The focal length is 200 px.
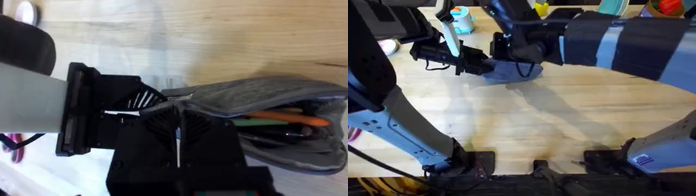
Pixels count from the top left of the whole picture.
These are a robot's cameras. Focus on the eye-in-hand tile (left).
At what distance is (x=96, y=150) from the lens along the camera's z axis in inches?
16.32

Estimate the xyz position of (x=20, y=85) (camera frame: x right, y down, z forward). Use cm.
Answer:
(-13.3, -0.8, 17.0)

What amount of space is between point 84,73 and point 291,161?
250mm

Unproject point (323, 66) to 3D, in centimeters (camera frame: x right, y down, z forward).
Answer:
(18.2, -3.6, 24.5)

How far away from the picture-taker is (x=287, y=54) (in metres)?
0.262

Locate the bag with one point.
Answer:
[266,93]

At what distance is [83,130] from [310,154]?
9.88 inches

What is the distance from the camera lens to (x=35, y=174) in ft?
1.688

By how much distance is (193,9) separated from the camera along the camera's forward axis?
0.321m

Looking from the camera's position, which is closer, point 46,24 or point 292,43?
point 292,43

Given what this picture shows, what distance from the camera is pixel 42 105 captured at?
186mm

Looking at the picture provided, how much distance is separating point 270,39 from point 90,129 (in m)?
0.257

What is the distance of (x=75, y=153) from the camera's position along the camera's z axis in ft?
0.675

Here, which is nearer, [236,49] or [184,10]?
[236,49]

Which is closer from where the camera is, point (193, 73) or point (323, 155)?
point (323, 155)

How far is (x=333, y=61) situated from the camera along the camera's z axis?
9.48 inches

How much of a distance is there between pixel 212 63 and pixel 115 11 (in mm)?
228

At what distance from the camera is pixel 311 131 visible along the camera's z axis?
9.00 inches
